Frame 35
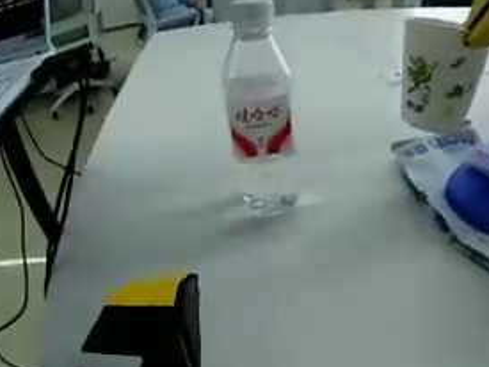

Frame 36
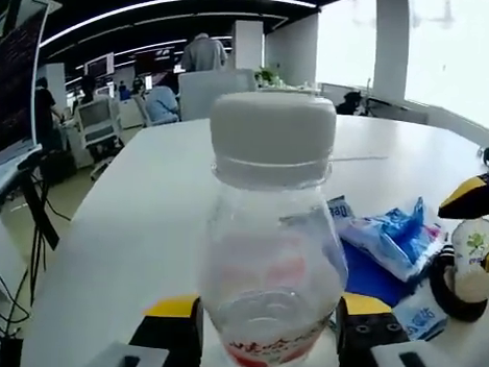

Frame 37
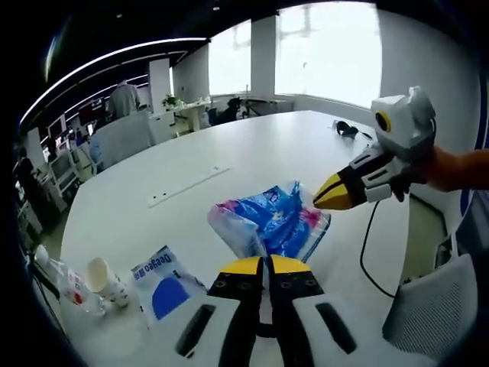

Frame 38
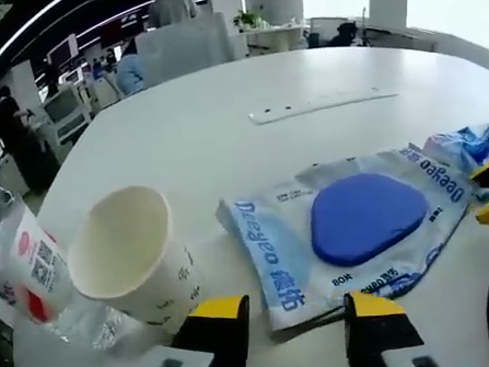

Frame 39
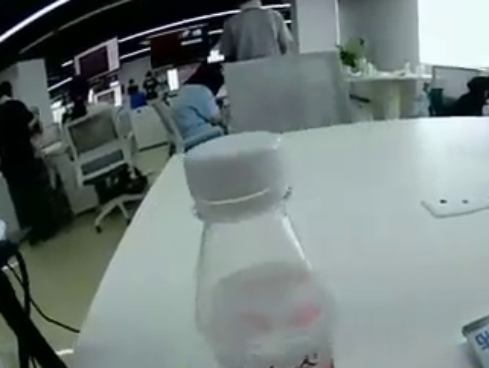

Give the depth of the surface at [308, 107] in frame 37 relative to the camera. Roughly 2176 millimetres from the viewpoint.
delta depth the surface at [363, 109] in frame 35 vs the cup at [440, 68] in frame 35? The surface at [363, 109] in frame 35 is 246 millimetres farther back.
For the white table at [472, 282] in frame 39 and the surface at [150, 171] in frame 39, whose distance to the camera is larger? The more distant is the surface at [150, 171] in frame 39.
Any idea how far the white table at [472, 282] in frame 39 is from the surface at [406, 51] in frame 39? Looks like 4771 millimetres.
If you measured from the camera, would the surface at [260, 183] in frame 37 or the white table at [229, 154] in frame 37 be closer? Should be the surface at [260, 183] in frame 37.
